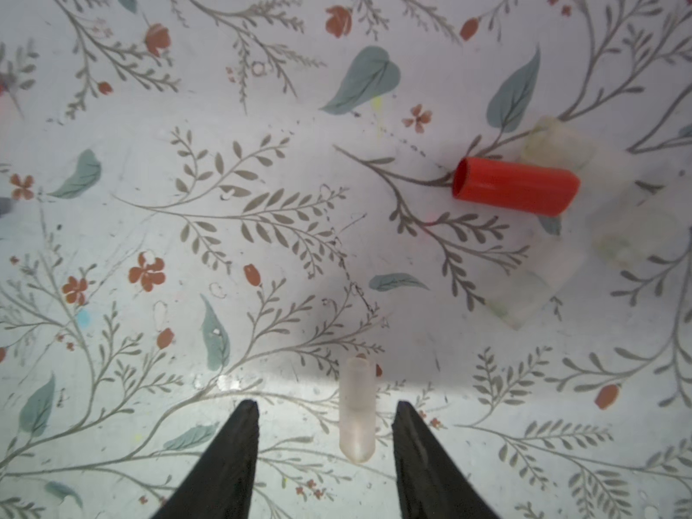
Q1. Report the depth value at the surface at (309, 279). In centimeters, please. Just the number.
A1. 12.5

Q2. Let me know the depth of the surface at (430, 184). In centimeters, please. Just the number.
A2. 12.3

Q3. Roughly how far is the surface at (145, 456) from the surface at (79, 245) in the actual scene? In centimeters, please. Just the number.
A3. 9.7

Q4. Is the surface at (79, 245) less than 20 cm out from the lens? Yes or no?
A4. yes

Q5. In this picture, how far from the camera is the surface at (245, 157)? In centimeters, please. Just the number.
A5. 12.1

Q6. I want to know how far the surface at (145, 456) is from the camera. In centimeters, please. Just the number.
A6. 13.2

